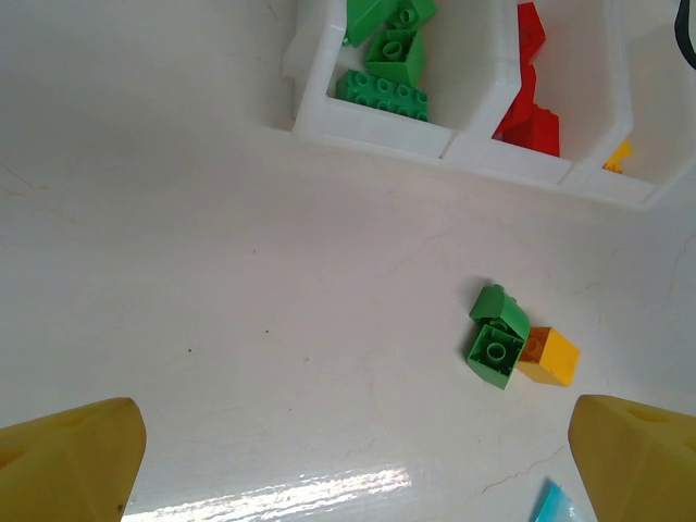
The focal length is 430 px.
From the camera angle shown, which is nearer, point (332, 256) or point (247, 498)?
point (247, 498)

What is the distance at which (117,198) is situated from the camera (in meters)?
0.23

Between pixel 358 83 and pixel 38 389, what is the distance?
245 millimetres

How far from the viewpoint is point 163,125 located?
0.24 metres

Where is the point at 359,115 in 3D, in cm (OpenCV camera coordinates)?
(0.6, -8.5, 25.1)

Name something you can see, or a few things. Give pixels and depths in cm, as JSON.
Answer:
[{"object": "orange brick", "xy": [548, 357], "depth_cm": 31.8}]

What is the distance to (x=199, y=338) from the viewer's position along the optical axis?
0.24 metres

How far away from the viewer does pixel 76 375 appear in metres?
0.21

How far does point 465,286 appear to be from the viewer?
1.081ft

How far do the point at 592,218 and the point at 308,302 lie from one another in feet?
1.01

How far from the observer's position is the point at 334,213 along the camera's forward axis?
0.28m

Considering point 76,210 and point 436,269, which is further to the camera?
point 436,269

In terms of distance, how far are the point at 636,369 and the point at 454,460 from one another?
24.3 cm

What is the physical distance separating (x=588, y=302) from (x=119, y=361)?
38.7 cm

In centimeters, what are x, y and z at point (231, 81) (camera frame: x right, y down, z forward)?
(-7.2, -11.0, 26.2)

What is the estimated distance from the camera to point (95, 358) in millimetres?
212

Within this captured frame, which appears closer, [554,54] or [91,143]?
[91,143]

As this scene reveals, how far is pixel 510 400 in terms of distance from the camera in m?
0.34
